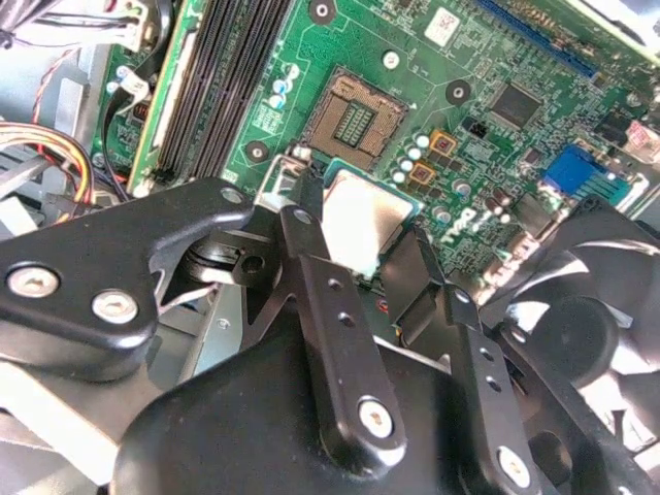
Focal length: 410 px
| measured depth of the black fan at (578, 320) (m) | 0.15 |
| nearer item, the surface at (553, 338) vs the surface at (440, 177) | surface at (553, 338) |
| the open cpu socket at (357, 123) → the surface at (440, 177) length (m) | 0.06 |
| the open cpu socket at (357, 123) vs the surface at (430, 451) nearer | surface at (430, 451) |
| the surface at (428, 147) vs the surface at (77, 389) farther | surface at (428, 147) |
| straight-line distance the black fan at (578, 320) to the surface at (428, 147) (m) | 0.11 |
